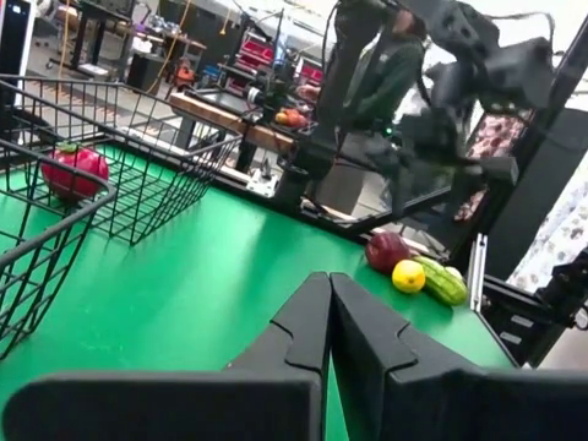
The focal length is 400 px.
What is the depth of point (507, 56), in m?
0.428
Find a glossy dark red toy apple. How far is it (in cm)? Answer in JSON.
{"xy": [387, 250], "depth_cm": 66.4}
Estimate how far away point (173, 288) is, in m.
0.404
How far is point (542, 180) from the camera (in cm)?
303.6
